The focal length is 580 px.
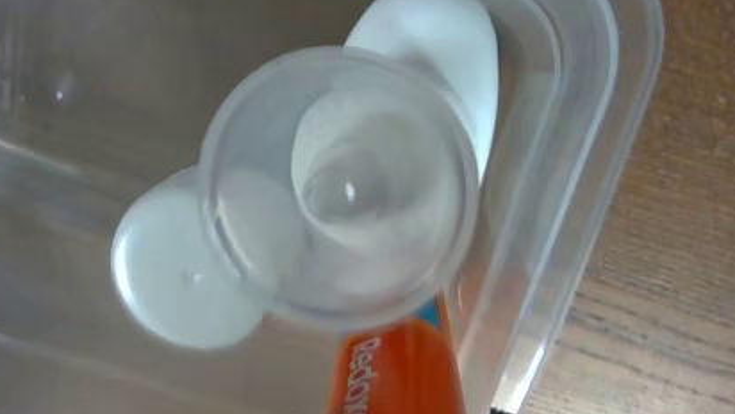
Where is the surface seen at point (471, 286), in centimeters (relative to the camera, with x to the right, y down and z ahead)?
(3.8, 2.9, 21.2)

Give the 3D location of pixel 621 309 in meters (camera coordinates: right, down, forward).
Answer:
(0.093, 0.037, 0.208)

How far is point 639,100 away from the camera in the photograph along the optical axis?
19.1cm

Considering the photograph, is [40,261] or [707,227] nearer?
[707,227]

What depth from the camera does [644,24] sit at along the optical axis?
0.186 metres

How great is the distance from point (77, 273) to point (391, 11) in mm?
187

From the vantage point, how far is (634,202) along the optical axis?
7.83 inches

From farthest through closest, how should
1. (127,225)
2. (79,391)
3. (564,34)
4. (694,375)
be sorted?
(79,391)
(694,375)
(564,34)
(127,225)

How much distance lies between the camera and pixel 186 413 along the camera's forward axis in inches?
9.45

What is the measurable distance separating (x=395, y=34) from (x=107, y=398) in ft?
0.708

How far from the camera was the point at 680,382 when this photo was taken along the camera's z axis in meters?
0.212

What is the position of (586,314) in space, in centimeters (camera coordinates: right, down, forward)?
(8.0, 4.0, 21.0)

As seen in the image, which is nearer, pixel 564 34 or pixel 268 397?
pixel 564 34

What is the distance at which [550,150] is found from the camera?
0.198 m

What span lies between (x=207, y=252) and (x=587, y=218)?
0.150 meters

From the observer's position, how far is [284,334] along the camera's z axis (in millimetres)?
226

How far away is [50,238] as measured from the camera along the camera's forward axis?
22.7 centimetres

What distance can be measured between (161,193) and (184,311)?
0.020 metres

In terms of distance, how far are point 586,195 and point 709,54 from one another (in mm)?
58

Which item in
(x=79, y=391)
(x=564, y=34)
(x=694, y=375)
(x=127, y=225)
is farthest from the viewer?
(x=79, y=391)

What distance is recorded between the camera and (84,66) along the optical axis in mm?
209

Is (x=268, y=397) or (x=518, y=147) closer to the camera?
(x=518, y=147)
